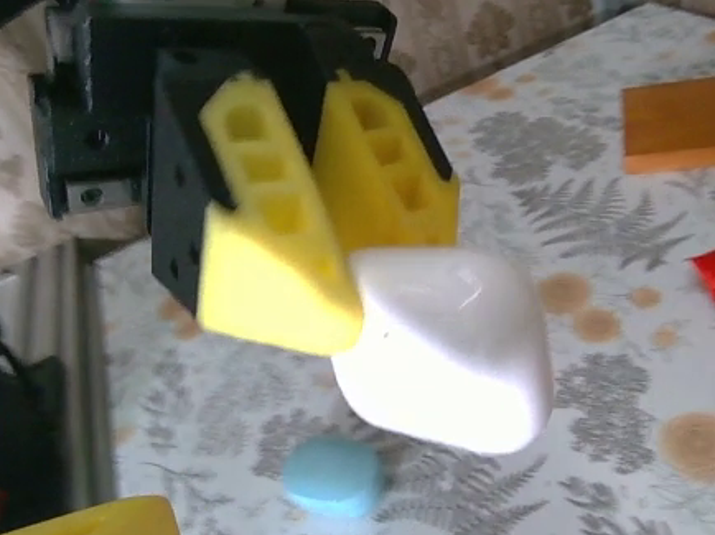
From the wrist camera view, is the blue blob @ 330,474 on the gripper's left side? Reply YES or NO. YES
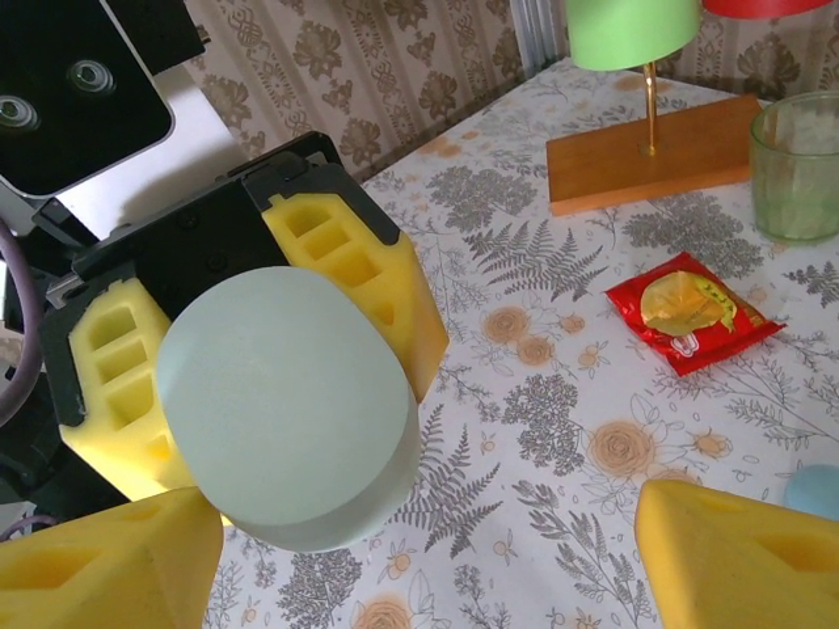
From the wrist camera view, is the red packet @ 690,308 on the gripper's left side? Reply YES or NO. NO
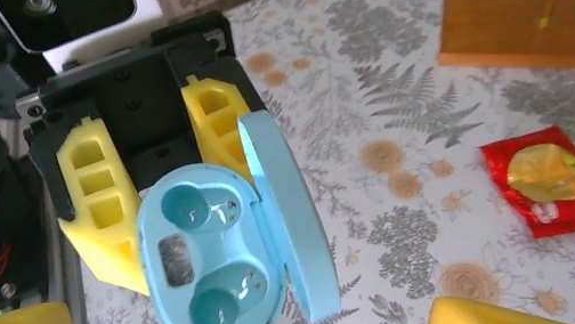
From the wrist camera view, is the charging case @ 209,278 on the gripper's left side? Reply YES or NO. YES
